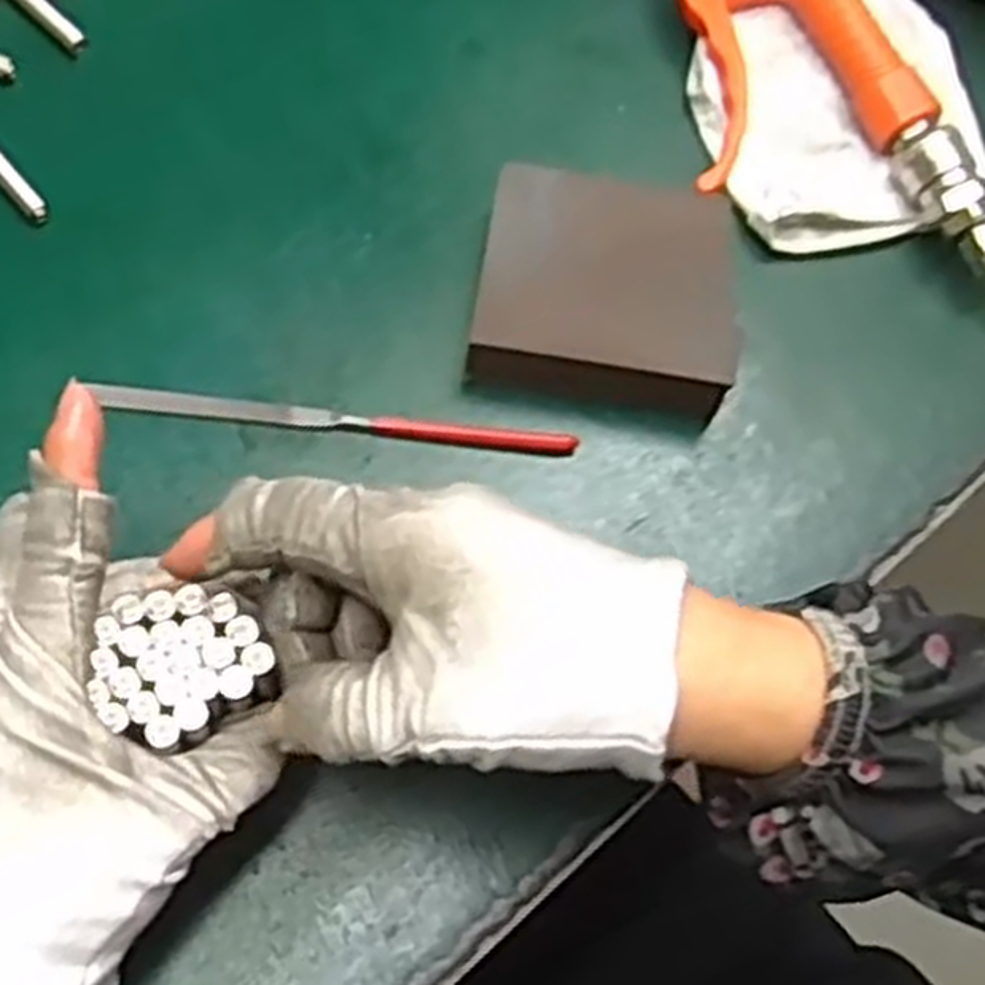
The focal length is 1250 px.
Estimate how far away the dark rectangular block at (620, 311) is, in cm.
40.0
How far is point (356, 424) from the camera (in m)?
0.39
